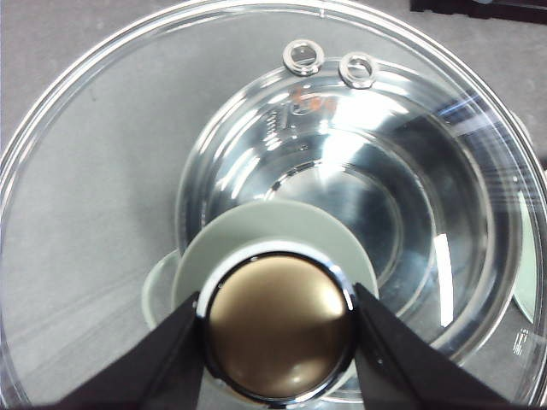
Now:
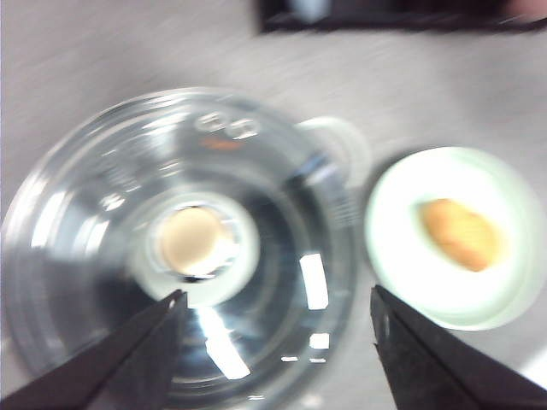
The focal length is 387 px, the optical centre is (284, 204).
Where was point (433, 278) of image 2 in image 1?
out of view
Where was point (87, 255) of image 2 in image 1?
[233, 195]
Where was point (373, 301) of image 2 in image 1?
on the gripper
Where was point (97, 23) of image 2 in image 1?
out of view
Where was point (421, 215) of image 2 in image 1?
out of view
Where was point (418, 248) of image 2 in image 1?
out of view
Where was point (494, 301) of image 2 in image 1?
out of view
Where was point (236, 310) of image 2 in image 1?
hidden
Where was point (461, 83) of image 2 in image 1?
out of view
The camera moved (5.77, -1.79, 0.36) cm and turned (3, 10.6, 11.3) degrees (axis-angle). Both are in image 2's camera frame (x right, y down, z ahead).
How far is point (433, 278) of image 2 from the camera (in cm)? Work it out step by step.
Match in image 1: out of view, so can't triangulate
Estimated depth ≈ 44.6 cm
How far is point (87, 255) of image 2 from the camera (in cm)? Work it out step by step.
Match in image 1: (233, 195)
Lens distortion: small
With the camera's turn undone = (233, 195) rotated by (-3, -10.6, -11.3) degrees = (159, 233)
Disparity in x = 159 − 87 = 72 px
Pixels from centre = 159 − 284 = -125 px
Depth = (focal length × move right − pixels from centre × move ahead) / disparity = (387 × 5.77 − (-125) × 0.36) / 72 = (2232.99 − (-45)) / 72 = 2277.99 / 72 = 31.6 cm
